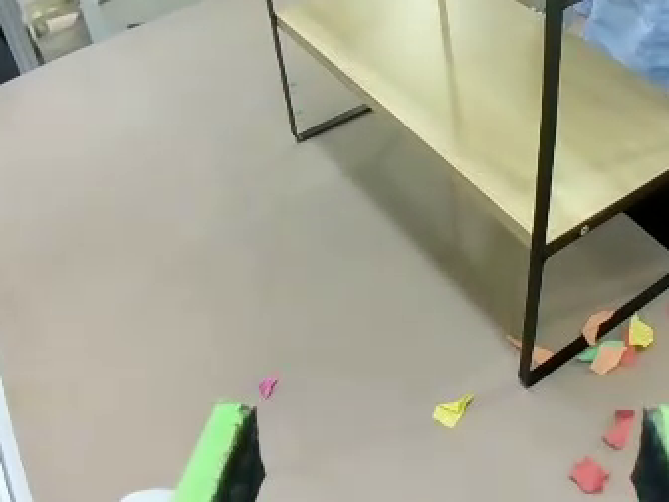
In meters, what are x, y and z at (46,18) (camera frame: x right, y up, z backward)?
(-1.315, 1.017, -2.947)

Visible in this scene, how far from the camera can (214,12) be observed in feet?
3.443

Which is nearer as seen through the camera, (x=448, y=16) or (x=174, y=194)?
(x=448, y=16)

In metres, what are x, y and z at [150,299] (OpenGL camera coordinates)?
(-0.177, -0.048, -0.674)

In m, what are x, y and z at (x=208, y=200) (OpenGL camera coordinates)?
(-0.136, 0.053, -0.760)

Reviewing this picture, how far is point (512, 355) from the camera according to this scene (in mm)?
576

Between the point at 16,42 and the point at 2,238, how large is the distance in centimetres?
176.5

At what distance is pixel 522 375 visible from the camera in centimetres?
54.1

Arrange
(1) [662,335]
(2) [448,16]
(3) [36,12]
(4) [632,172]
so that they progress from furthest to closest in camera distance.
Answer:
(3) [36,12], (2) [448,16], (1) [662,335], (4) [632,172]

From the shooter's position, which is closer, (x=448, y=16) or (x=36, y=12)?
(x=448, y=16)

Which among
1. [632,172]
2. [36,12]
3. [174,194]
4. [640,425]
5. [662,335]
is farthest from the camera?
[36,12]

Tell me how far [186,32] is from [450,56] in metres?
0.550

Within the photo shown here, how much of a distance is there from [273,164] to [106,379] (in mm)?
304

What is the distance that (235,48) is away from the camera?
966 mm

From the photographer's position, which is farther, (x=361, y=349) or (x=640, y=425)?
(x=361, y=349)

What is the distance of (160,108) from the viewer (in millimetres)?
891

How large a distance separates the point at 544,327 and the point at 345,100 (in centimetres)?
39.6

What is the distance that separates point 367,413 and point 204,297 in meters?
0.201

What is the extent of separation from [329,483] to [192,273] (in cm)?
26.2

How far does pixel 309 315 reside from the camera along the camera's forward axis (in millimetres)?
634

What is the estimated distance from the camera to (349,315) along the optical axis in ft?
2.067

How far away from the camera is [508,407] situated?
54.4cm

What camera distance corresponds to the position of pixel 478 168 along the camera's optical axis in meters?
0.497
